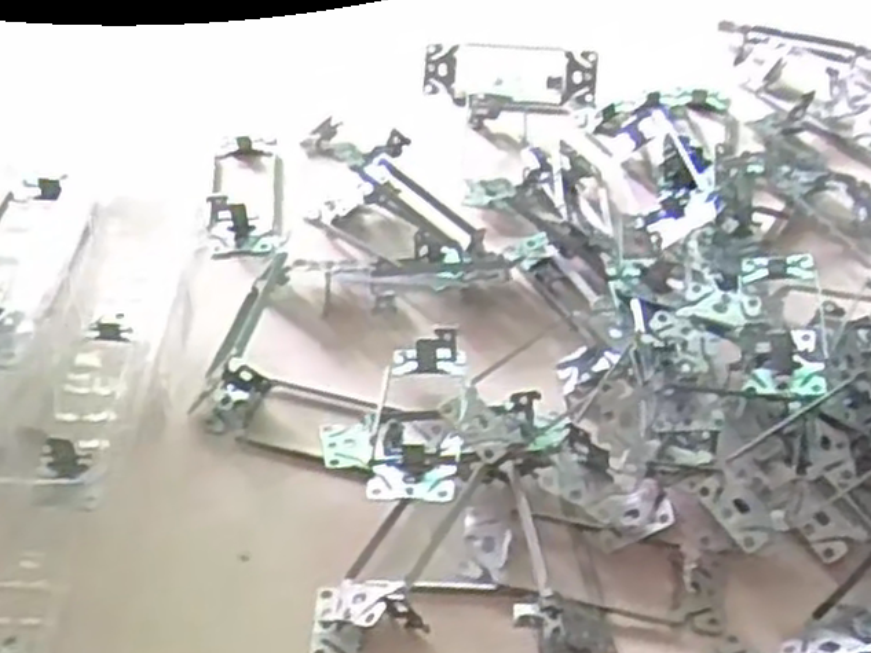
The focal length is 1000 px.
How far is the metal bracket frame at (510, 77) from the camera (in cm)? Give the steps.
Opposite edges: (424, 70), (597, 82)
True size ~ 10.5 cm
Size in the image = sqrt((597 - 424)**2 + (82 - 70)**2) = 173 px
Depth = focal length * true size / size in the image = 1000 * 10.5 / 173 = 60.7 cm
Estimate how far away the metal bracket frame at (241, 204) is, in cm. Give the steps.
Opposite edges: (244, 135), (245, 256)
True size ~ 6.7 cm
Size in the image = sqrt((245 - 244)**2 + (256 - 135)**2) = 121 px
Depth = focal length * true size / size in the image = 1000 * 6.7 / 121 = 55.4 cm
